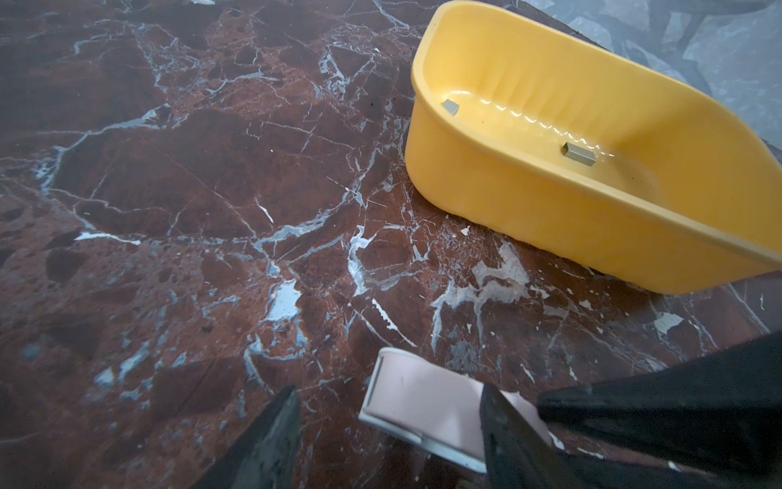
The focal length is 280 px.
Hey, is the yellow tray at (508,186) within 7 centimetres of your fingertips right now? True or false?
False
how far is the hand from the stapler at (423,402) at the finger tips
roughly 0.7 inches
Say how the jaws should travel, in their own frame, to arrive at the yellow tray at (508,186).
2.5 inches to the right, 1.9 inches up and 3.1 inches forward
